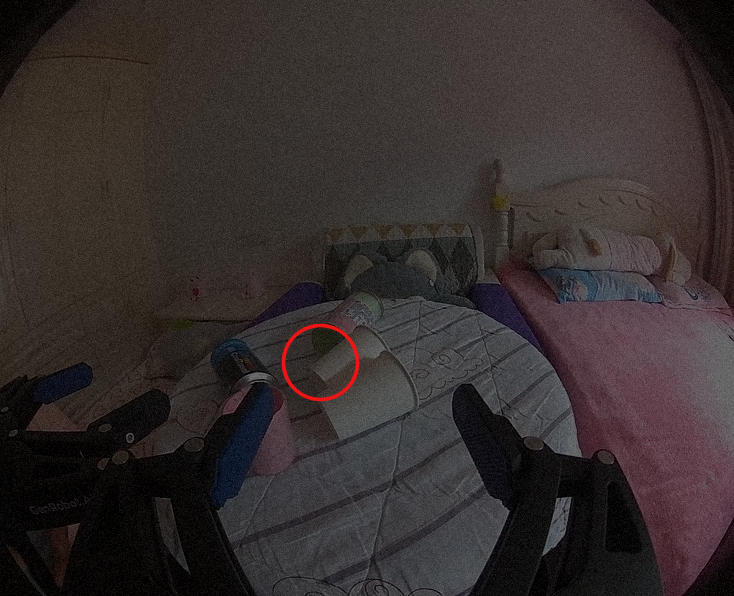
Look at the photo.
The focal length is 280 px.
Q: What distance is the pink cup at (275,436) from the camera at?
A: Around 9 inches
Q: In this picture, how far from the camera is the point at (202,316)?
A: Around 53 inches
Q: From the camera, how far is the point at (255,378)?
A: Around 12 inches
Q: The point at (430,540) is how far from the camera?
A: Around 6 inches
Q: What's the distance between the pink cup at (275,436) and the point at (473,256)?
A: Around 43 inches
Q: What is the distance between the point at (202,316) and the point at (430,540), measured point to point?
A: Around 59 inches
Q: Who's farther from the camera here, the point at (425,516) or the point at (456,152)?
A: The point at (456,152)
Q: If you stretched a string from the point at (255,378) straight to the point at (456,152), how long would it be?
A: Around 50 inches
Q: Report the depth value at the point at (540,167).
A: Around 40 inches
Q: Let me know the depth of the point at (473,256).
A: Around 43 inches
